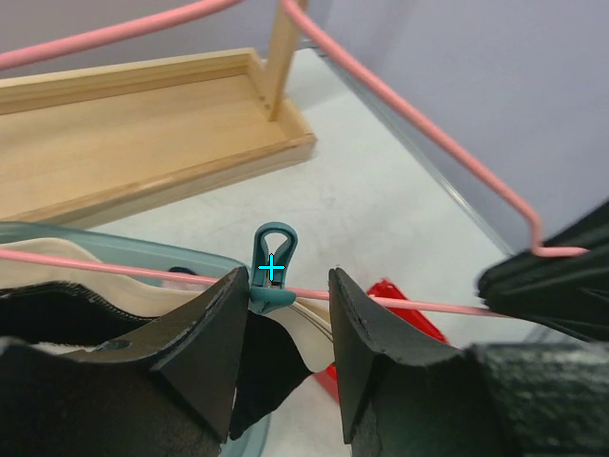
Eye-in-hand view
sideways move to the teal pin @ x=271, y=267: left by 1 cm
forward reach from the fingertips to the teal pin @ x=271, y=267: 1 cm
